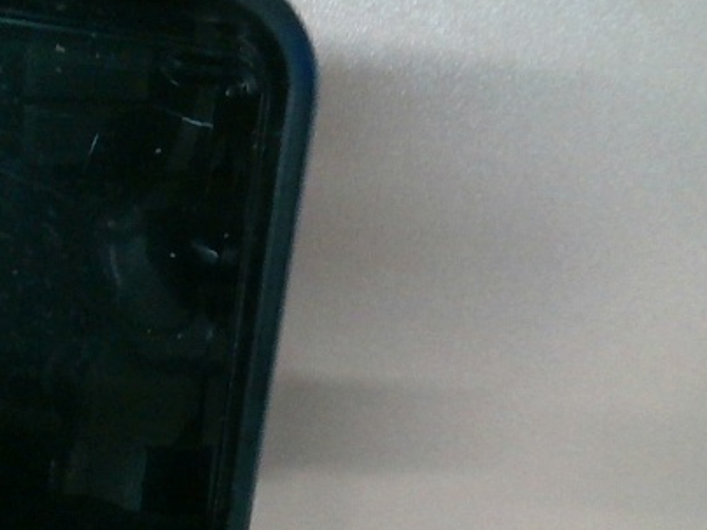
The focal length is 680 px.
From the camera's point of view, which is nearer: pixel (63,69) or pixel (536,111)?
pixel (63,69)
From the camera's point of view, which is nearer: pixel (147,371) or pixel (562,445)?
pixel (147,371)
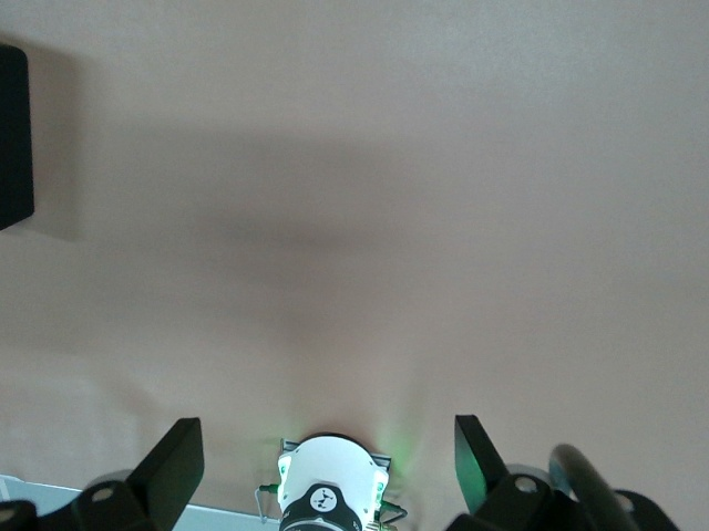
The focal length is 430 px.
From the camera's point of view, which is nearer: pixel (12,302) or pixel (655,295)?
pixel (655,295)
From the camera's point of view, which is nearer: pixel (425,339) or pixel (73,410)?
pixel (425,339)
